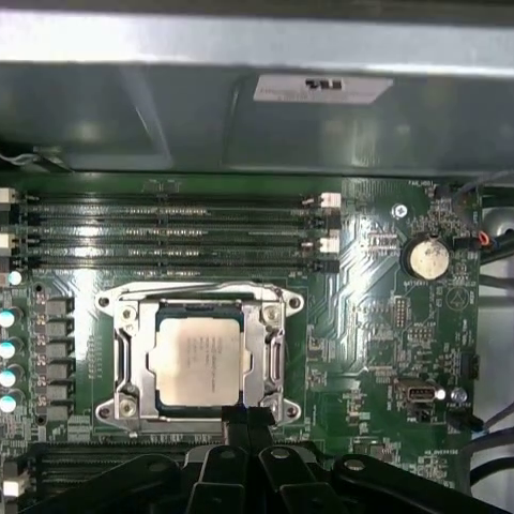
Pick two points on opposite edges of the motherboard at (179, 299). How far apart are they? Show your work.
True span: about 14.3 cm
Opposite edges: (179, 176), (179, 459)
Apparent span = 459 - 176 = 283 px
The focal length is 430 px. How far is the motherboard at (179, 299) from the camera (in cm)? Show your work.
Distance from the camera = focal length * true span / apparent span = 430 * 14.3 / 283 = 21.7 cm
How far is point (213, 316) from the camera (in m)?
0.209
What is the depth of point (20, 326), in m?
0.211
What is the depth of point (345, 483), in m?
0.105
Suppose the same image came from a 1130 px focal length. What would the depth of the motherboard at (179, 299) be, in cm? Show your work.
Distance from the camera = focal length * true span / apparent span = 1130 * 14.3 / 283 = 57.1 cm
